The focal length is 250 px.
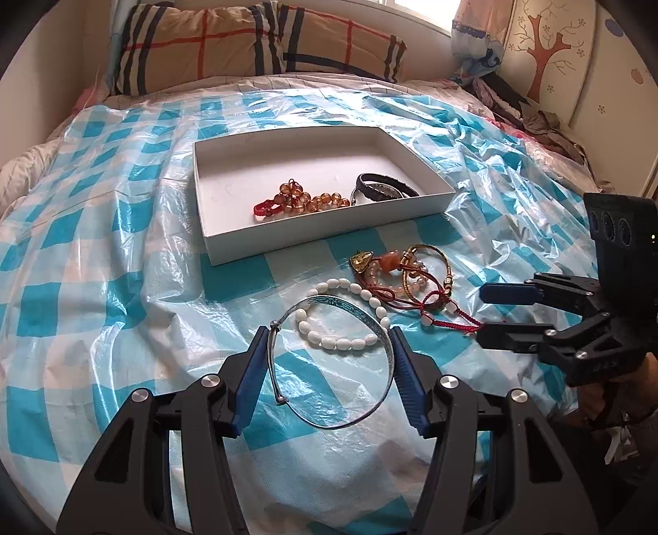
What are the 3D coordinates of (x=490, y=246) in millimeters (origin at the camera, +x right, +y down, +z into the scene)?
(201, -27, 266)

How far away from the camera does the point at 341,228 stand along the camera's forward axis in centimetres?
23.6

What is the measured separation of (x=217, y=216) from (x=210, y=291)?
92 mm

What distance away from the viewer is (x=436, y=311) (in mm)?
190

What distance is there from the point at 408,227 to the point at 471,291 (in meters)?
0.100

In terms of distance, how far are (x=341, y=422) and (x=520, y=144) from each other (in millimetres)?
839

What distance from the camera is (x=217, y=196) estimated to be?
0.835 ft

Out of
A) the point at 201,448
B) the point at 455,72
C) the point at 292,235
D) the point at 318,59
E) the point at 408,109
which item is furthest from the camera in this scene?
the point at 455,72

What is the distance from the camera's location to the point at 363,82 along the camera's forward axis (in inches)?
27.83

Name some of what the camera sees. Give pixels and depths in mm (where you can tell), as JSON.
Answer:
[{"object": "white bead bracelet", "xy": [341, 343]}, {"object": "black bracelet", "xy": [384, 187]}, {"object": "white box", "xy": [322, 224], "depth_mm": 219}, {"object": "silver bangle", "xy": [337, 302]}, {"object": "crinkled blue-and-white checked plastic sheet", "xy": [103, 246]}, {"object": "amber bead bracelet", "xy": [304, 200]}]

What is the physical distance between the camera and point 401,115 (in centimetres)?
58.9

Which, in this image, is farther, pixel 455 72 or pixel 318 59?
pixel 455 72

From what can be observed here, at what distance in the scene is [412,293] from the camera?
207 millimetres

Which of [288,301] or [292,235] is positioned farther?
[292,235]

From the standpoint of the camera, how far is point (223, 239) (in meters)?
0.181

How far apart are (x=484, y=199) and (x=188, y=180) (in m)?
0.409

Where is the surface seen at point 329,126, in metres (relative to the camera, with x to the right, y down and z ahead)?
(0.003, -0.210, 0.335)

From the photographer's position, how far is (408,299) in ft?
0.655
